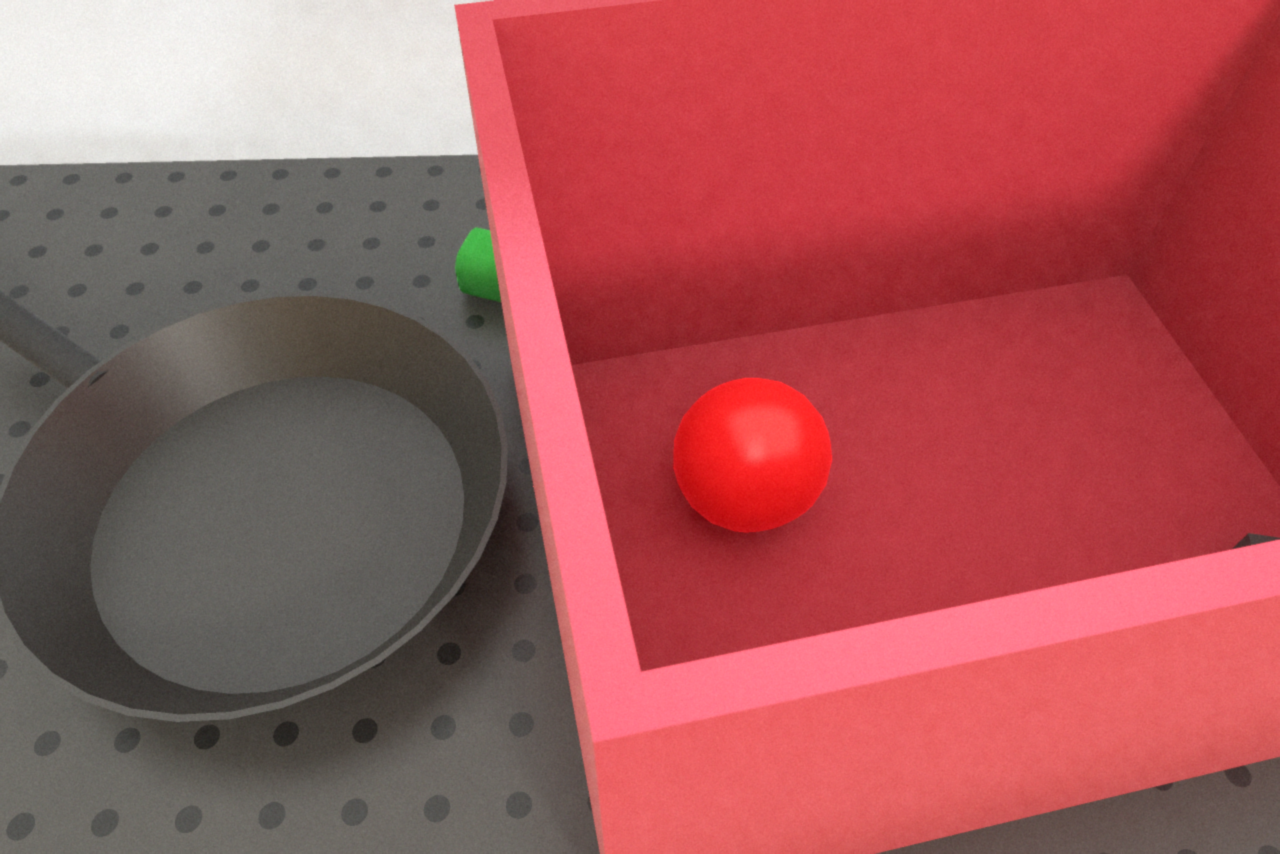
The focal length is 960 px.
distance from camera to point (193,653)?
Answer: 44.9 cm
I'd like the distance from the camera to point (675,375).
Answer: 55.0 cm
At what distance from the camera does point (1020,585) appear?
Answer: 47.3 cm
